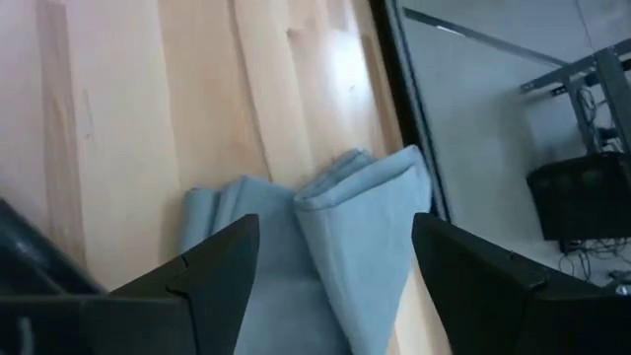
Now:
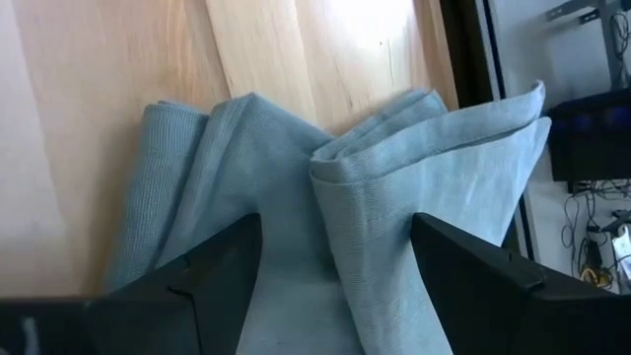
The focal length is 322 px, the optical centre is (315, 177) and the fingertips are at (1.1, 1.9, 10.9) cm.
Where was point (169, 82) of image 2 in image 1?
[234, 148]
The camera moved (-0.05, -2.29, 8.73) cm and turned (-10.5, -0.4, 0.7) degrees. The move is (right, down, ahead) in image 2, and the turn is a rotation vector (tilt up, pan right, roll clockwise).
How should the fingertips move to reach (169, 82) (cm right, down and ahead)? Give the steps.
Same point in image 1: (234, 148)
Lens distortion: small
With the camera's turn undone = (234, 148) rotated by (10.5, 0.4, -0.7) degrees = (233, 88)
Disparity in x = 233 - 169 = 64 px
Pixels from centre = 233 - 315 = -82 px
Depth = (focal length * move right - pixels from centre * move ahead) / disparity = (322 * (-0.05) - (-82) * 8.73) / 64 = (-16.1 - (-715.86)) / 64 = 699.76 / 64 = 10.9 cm
Right of the camera = (x - centre x) * depth / focal length = (169 - 315) * 10.9 / 322 = -4.9 cm
Down from the camera = (y - centre y) * depth / focal length = (82 - 177) * 10.9 / 322 = -3.2 cm
Offset = (right, down, depth) - fingertips = (-4.9, -3.2, 10.9) - (1.1, 1.9, 10.9) = (-6.0, -5.1, 0.0) cm
Would the fingertips close on that exact spot? no
